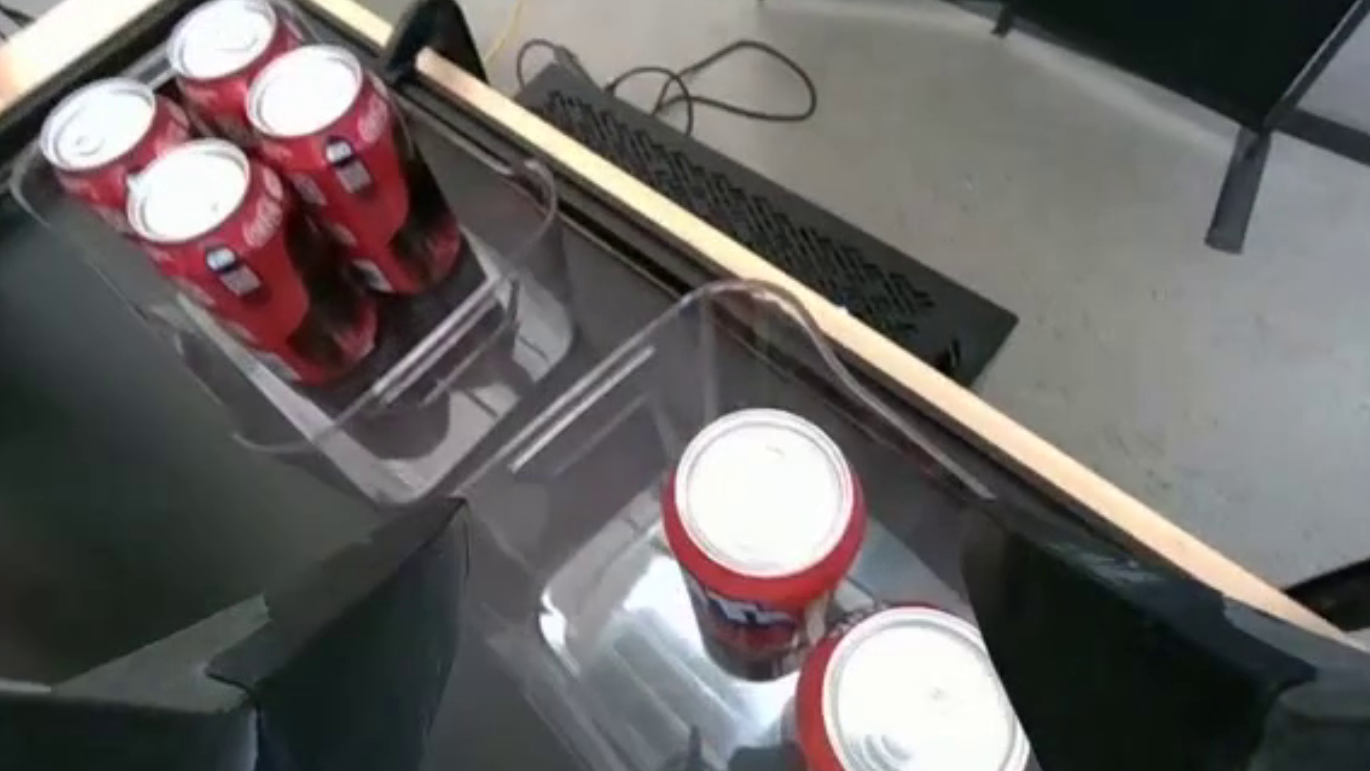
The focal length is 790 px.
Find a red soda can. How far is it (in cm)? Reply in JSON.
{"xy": [213, 213], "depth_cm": 32.7}
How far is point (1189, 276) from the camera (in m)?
1.296
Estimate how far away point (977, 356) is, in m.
0.685
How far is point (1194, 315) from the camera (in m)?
1.264
